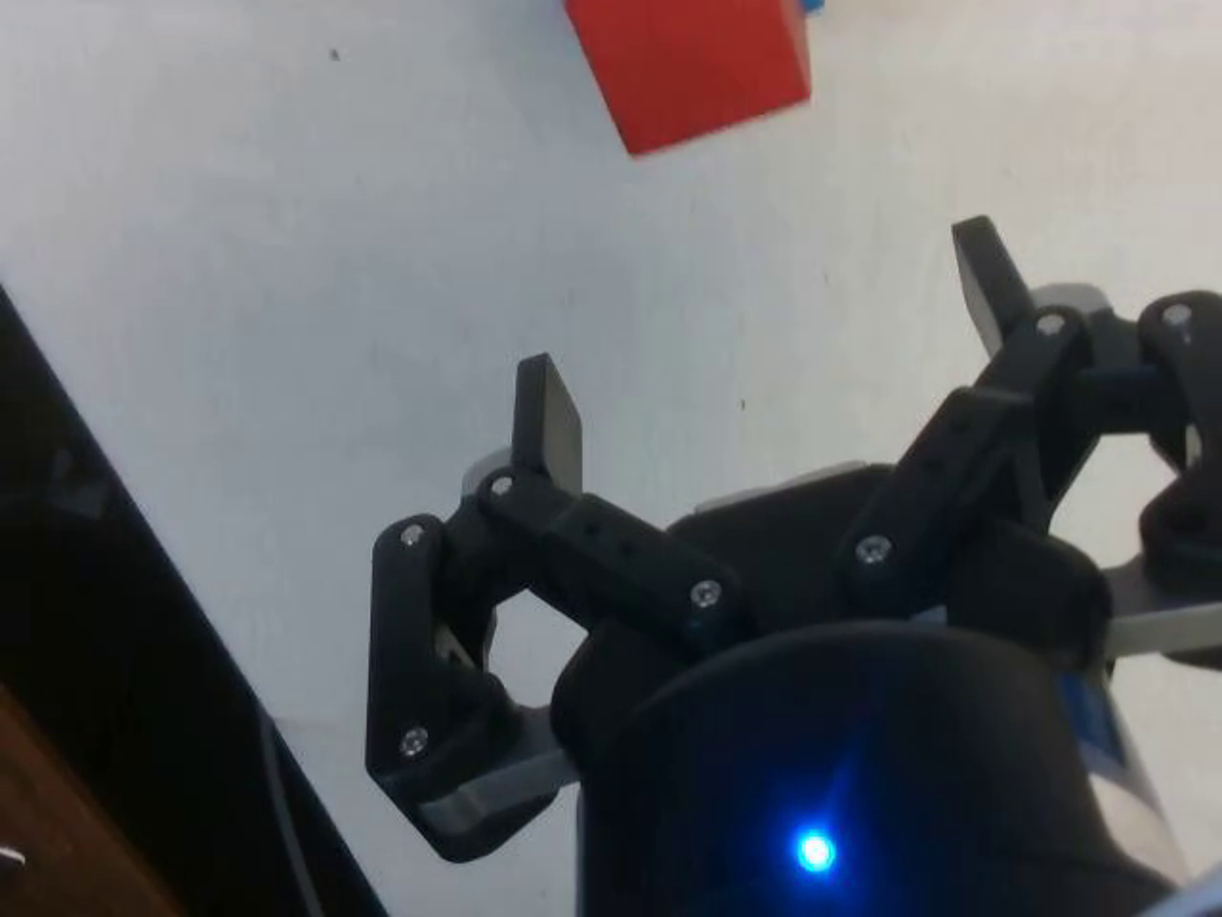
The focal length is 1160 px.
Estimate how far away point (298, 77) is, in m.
0.40
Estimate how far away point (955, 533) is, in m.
0.14
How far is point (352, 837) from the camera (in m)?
0.77
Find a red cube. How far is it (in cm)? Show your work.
Location: (688, 69)
Edges: (594, 78), (810, 78)
Span in the image = 810 − 594 = 216 px
Actual span ≈ 5.1 cm
Depth = focal length × actual span / span in the image = 1160 × 5.1 / 216 = 27.4 cm
